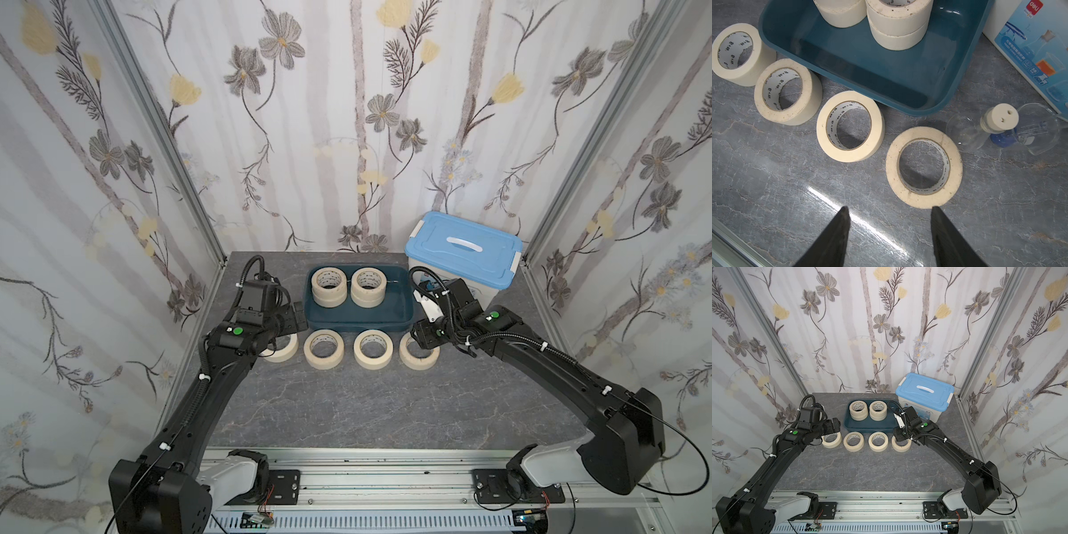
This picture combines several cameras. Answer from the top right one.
Q: From the stopper located at (999, 118), how far is point (1020, 183)?
a: 168 mm
b: 324 mm
A: a
Q: From point (782, 100), how far is point (773, 220)?
a: 886 mm
b: 218 mm
c: 440 mm
A: b
Q: From point (721, 152), how far is point (780, 30)?
a: 266 mm
b: 87 mm
c: 152 mm
A: a
